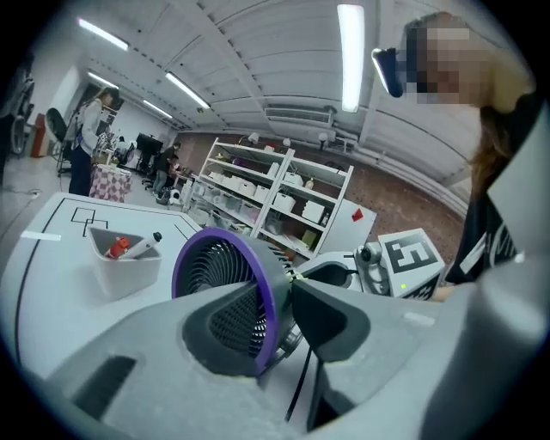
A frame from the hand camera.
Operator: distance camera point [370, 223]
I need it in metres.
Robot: 1.57
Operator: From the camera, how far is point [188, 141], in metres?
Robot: 4.28
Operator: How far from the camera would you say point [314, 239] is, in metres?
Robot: 2.02
